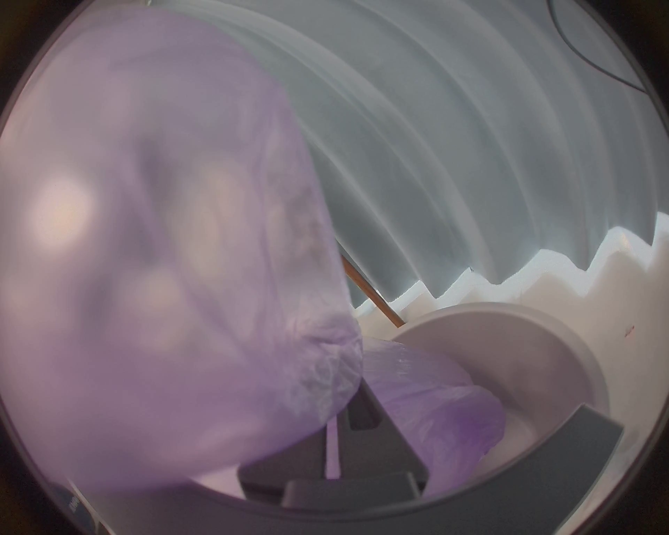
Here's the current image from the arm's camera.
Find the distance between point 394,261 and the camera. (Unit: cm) 49.4
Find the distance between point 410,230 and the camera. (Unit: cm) 44.5
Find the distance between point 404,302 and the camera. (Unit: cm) 53.1
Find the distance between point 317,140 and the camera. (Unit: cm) 38.7
